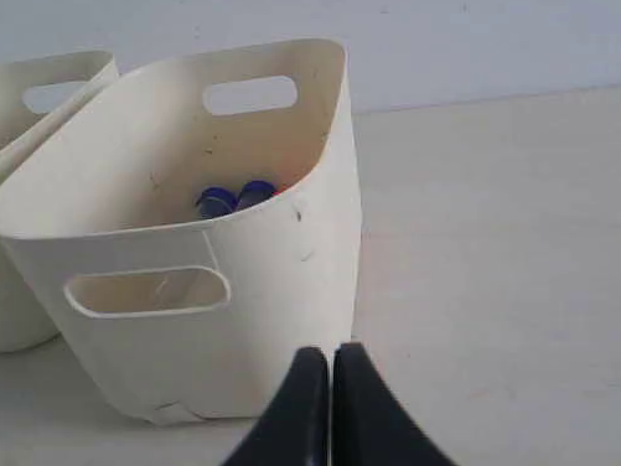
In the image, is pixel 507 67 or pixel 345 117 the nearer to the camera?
pixel 345 117

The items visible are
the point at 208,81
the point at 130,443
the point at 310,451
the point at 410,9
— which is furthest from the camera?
the point at 410,9

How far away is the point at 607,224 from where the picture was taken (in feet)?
1.396

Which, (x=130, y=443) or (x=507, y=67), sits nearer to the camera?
(x=130, y=443)

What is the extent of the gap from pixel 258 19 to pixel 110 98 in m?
0.282

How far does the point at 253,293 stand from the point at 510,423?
0.504ft

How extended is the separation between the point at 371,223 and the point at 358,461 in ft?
1.354

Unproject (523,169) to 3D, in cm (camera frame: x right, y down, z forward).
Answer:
(17.8, -5.3, 50.7)

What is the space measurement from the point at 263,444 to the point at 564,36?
60.4cm

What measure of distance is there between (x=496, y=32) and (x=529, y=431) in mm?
421

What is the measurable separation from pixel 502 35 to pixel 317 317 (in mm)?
426

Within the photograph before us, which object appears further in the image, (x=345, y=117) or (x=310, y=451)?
(x=345, y=117)

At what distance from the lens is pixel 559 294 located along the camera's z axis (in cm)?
38.0

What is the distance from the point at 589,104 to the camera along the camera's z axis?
0.579m

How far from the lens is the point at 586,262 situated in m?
0.399

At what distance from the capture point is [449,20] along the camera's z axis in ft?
1.960

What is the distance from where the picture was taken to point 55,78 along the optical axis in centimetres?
56.4

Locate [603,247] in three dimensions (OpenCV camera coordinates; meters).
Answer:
(0.196, 0.010, 0.407)

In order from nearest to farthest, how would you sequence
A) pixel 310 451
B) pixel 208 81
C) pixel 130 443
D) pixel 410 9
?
pixel 310 451
pixel 130 443
pixel 208 81
pixel 410 9

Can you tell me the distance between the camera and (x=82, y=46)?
69.5cm

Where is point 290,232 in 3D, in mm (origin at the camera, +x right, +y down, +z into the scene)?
(-8, 0, 256)

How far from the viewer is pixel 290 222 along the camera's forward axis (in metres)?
0.254

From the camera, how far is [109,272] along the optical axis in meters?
0.254
